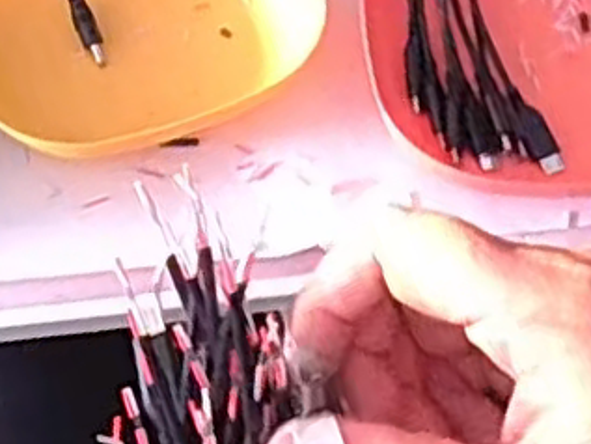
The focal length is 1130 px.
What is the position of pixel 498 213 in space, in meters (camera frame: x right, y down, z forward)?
(0.073, -0.003, 0.418)

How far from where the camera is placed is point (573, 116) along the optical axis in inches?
17.20

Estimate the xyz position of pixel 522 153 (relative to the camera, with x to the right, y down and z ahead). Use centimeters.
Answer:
(8.2, -2.5, 42.3)

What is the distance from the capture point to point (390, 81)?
43.1 cm

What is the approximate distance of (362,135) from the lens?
0.428 m

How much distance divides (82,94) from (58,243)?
0.202ft

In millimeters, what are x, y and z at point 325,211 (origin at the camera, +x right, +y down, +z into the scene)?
(10, -4, 413)

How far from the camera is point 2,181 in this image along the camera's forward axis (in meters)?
0.413

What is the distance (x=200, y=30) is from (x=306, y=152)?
68 mm

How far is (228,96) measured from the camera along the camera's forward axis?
435mm

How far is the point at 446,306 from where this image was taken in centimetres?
25.3

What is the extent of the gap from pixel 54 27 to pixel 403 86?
0.137 metres

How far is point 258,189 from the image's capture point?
16.34 inches

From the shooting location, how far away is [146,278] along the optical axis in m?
0.379

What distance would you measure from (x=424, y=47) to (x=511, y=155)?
5.2 centimetres

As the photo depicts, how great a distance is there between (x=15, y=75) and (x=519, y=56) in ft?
0.642

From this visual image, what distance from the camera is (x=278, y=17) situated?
0.444m

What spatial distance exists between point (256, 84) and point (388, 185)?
6.6cm
